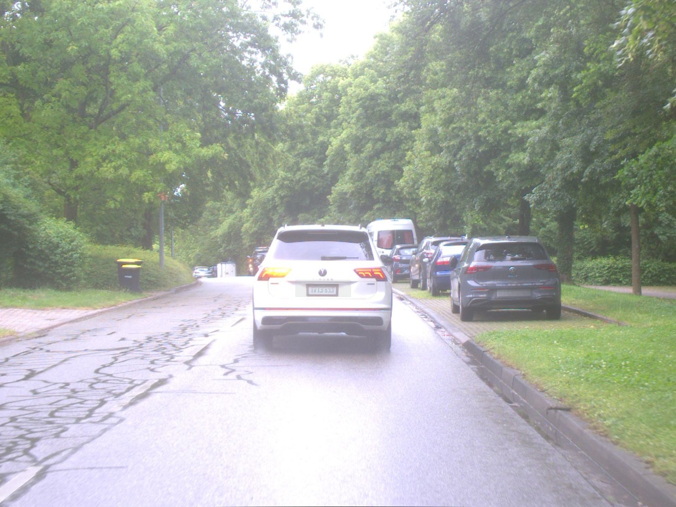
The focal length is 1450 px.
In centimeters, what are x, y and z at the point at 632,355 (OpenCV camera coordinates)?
(327, 113, 1608)

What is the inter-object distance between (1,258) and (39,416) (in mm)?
24422

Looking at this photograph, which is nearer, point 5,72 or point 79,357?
point 79,357

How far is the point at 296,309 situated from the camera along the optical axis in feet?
58.1

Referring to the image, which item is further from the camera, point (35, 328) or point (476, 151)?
point (476, 151)

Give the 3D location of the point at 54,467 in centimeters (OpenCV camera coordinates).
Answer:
(-183, 138, 935)

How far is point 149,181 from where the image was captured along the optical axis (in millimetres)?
44043

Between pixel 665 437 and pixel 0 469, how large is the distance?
438 centimetres

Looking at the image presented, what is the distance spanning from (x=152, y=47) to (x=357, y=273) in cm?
3414

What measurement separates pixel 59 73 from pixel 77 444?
39.8m

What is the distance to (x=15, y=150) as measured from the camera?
130ft

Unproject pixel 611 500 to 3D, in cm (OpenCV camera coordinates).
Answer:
(158, 142, 838)

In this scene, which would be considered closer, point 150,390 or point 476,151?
point 150,390

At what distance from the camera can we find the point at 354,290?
698 inches

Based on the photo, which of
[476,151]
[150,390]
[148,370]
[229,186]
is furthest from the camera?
[229,186]

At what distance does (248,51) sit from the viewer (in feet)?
163

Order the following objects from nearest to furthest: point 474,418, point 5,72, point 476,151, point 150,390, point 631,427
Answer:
point 631,427 < point 474,418 < point 150,390 < point 476,151 < point 5,72

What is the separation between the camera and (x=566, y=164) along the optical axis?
1632 inches

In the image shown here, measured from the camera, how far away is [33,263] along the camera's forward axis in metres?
38.3

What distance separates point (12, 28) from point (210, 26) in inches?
246

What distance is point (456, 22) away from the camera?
1052 inches

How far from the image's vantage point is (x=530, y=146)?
48.7 m

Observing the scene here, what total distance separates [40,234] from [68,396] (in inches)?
927
